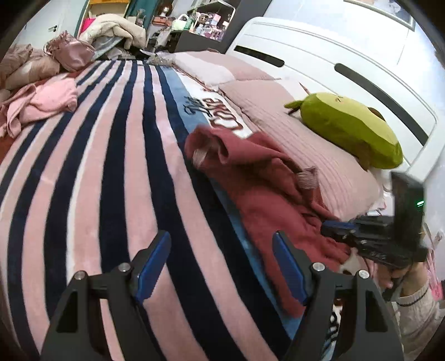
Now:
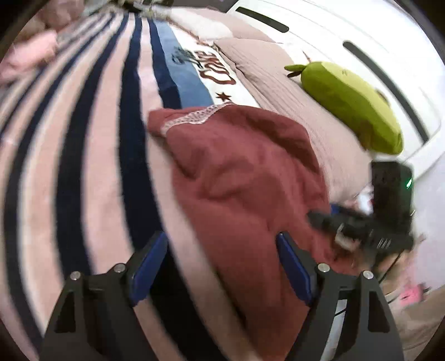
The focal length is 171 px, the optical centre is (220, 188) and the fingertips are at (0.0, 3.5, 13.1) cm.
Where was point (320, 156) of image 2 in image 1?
[322, 184]
